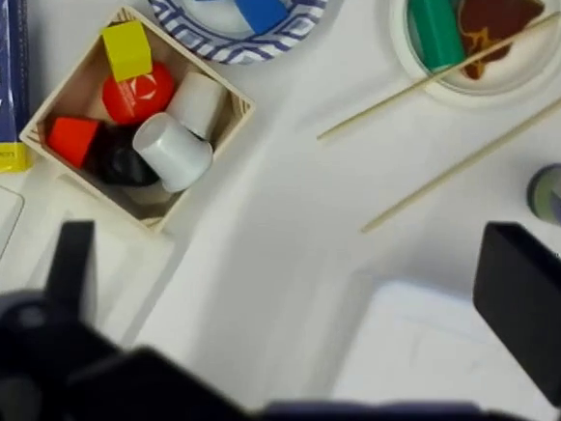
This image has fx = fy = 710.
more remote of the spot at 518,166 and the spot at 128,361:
spot at 518,166
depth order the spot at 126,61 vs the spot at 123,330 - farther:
spot at 123,330
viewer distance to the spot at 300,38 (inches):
22.4
